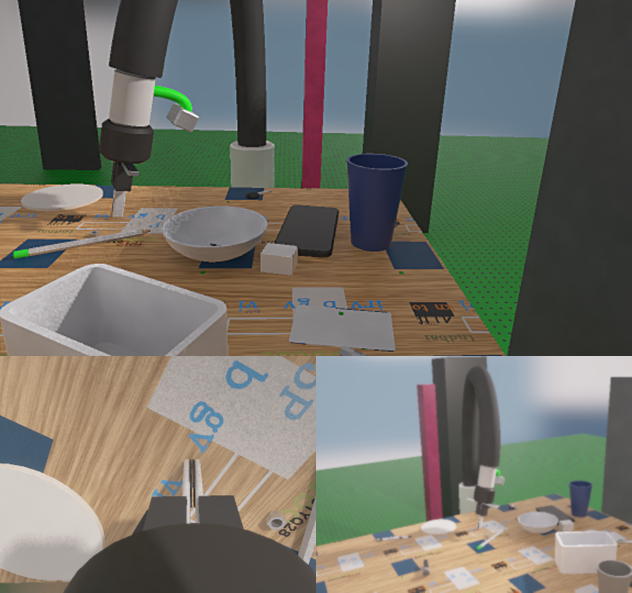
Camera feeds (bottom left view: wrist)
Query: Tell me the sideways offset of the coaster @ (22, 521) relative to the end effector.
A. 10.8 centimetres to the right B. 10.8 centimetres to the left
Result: B
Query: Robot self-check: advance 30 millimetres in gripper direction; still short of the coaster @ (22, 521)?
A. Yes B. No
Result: B
